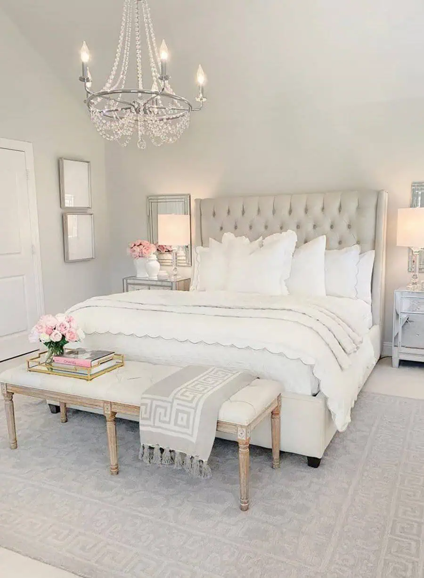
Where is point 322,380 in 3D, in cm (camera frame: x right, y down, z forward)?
(61, 51, 269)

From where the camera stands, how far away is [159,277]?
18.2 ft

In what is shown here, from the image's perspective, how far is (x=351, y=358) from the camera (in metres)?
3.20

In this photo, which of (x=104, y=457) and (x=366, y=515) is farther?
(x=104, y=457)

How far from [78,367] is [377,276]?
295 centimetres

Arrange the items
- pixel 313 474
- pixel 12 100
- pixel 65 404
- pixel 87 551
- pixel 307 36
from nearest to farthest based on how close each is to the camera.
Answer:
1. pixel 87 551
2. pixel 313 474
3. pixel 65 404
4. pixel 307 36
5. pixel 12 100

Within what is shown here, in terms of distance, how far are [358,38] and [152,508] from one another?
12.7 feet

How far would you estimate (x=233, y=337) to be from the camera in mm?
2893

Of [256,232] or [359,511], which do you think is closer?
[359,511]

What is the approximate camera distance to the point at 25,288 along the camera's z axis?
5180mm

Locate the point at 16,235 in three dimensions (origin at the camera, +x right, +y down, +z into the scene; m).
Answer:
(-2.01, -0.55, 5.02)

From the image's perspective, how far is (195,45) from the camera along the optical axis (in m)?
4.56

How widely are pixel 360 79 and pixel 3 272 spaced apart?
3.88m

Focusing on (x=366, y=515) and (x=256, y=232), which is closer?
(x=366, y=515)

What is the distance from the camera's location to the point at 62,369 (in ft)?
9.11

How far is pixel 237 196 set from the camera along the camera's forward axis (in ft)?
17.7

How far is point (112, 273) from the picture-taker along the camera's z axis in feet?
20.9

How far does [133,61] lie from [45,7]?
920 mm

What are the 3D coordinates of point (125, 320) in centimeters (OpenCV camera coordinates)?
(-58, 21, 327)

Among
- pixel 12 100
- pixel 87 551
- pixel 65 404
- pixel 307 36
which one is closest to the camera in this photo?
pixel 87 551

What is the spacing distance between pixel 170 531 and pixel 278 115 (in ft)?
13.5

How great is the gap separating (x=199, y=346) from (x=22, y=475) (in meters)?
1.21

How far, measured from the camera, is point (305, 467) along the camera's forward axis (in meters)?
2.68
